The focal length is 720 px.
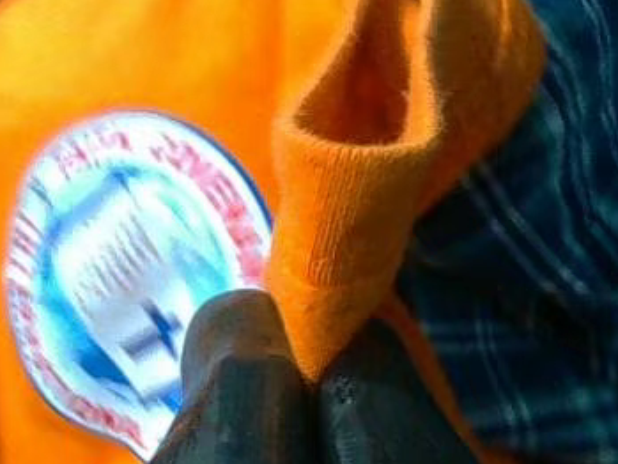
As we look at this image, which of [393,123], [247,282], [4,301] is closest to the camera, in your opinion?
[393,123]

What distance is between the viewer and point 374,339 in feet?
0.248

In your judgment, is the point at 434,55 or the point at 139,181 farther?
the point at 139,181

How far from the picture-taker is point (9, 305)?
0.184m

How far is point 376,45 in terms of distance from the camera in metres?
0.085

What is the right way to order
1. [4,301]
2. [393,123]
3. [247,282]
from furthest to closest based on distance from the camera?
1. [4,301]
2. [247,282]
3. [393,123]

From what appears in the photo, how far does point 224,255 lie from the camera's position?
0.137 m

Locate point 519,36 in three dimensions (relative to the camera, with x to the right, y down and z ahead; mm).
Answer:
(28, -26, 100)

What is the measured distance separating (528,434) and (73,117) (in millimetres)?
121

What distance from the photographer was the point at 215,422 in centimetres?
6.3

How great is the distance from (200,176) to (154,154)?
1.3cm

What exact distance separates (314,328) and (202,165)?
0.074m

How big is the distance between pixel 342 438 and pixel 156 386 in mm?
98

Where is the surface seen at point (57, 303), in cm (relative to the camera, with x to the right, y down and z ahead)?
(-5.9, 1.7, 16.5)

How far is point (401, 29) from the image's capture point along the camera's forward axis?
0.282 feet

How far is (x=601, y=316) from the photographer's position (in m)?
0.153

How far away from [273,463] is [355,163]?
0.088 ft

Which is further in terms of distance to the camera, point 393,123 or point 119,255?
point 119,255

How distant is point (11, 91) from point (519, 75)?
13.5cm

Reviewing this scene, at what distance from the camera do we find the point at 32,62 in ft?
0.599

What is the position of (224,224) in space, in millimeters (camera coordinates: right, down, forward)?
(-16, -1, 137)

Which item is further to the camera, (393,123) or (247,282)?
(247,282)

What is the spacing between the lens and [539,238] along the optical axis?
14.7 centimetres
